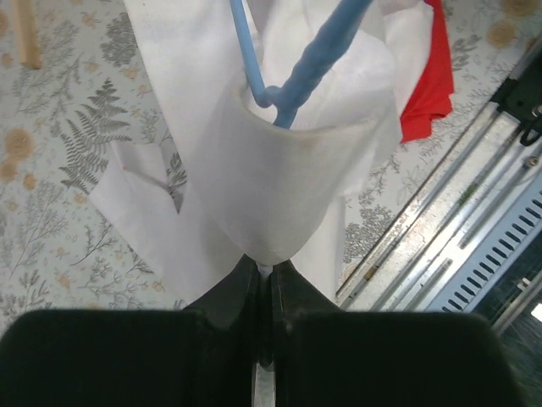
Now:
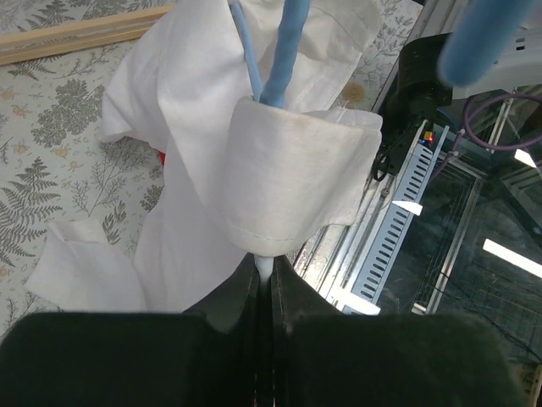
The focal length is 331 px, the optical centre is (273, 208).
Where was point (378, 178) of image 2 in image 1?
[526, 141]
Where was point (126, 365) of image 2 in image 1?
on the gripper
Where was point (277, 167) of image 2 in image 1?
moved
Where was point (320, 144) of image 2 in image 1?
moved
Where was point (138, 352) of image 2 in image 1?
on the gripper
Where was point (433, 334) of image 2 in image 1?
on the gripper
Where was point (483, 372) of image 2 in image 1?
on the gripper
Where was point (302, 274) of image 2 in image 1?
[389, 252]
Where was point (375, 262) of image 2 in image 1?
[490, 253]
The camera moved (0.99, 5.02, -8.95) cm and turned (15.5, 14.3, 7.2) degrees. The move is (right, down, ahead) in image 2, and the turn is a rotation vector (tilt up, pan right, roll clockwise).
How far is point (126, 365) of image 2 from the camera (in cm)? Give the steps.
Same point in image 1: it moves with the camera, so can't triangulate
Estimated depth: about 3.1 cm
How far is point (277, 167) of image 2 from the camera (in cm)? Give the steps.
Same point in image 1: it moved, so can't triangulate
Estimated depth: about 9.5 cm
